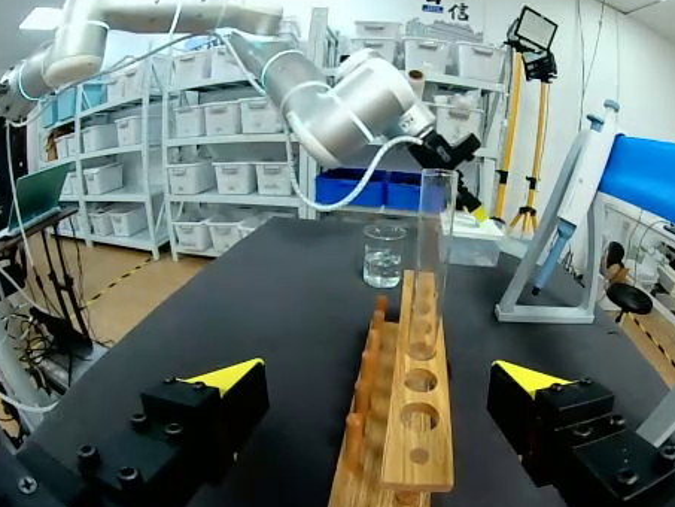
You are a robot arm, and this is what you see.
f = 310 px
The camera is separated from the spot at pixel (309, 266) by 0.545m.
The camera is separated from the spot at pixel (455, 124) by 1.614m.
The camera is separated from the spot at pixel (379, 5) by 1.847m.
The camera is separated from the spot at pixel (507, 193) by 2.128m.
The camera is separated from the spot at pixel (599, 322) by 0.345m.
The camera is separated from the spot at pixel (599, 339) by 0.310m.
